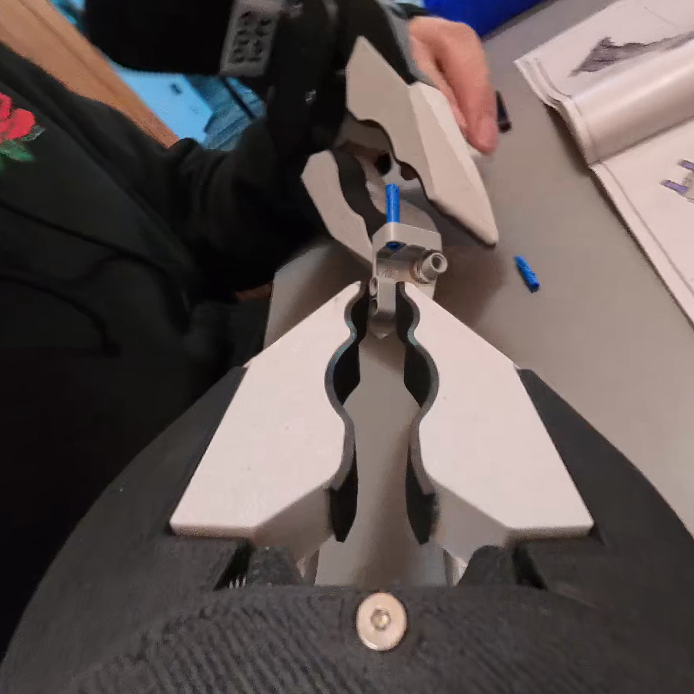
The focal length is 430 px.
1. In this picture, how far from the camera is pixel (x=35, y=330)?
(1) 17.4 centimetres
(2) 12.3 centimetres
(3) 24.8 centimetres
(3)
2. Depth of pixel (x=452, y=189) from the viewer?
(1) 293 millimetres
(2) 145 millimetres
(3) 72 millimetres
(2)
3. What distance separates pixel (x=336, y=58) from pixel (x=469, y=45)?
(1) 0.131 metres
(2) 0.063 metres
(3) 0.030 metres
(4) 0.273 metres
(2)
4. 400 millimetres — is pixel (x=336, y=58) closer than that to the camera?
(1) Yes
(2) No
(1)
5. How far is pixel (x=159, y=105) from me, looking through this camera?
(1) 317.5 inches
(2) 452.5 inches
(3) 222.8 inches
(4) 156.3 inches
(4)
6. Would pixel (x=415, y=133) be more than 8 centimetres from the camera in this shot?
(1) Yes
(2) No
(1)
